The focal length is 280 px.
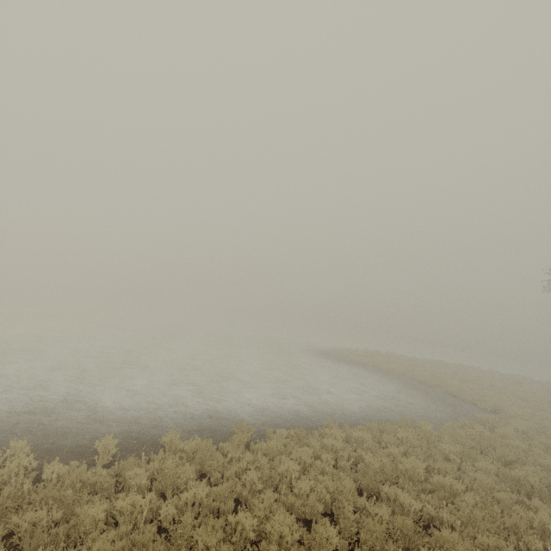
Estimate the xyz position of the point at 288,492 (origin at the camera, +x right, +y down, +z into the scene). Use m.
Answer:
(0.31, 5.04, 6.39)

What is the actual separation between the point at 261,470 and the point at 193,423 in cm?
372

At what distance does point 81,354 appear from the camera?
15312 mm

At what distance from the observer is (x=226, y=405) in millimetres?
11492

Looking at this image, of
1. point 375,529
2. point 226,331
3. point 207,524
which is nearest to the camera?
point 207,524

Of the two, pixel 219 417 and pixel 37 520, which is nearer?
pixel 37 520

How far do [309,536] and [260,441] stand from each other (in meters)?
4.16

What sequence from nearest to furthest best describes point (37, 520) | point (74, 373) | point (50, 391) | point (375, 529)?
point (37, 520) → point (375, 529) → point (50, 391) → point (74, 373)

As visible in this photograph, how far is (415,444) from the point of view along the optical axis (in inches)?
372

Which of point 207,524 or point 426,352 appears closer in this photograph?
point 207,524

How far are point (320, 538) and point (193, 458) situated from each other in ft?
12.5

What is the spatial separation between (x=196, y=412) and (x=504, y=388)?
1004 inches

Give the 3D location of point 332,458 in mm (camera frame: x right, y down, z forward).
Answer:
(1695, 5416, 8156)

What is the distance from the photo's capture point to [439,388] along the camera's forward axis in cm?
2023

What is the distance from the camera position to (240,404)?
1183 centimetres

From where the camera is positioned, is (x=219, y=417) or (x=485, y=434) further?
(x=485, y=434)

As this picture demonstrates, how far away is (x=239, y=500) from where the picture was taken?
6141mm

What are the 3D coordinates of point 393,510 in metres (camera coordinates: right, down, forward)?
(2.52, 5.03, 5.91)

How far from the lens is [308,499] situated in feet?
19.7

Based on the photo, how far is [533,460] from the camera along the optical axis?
9484 millimetres

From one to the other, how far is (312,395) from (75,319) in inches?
899

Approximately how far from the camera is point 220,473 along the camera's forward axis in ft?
21.9

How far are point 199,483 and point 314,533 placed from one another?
8.45 ft
